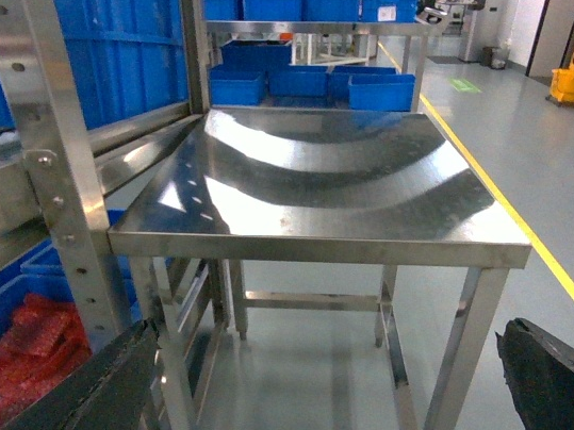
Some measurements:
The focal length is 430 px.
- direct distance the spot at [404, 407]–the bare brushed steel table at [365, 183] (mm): 607
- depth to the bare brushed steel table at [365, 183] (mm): 702
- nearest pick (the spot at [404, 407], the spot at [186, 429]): spot at [186, 429]
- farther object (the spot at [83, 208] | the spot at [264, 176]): spot at [264, 176]
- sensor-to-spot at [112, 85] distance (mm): 794
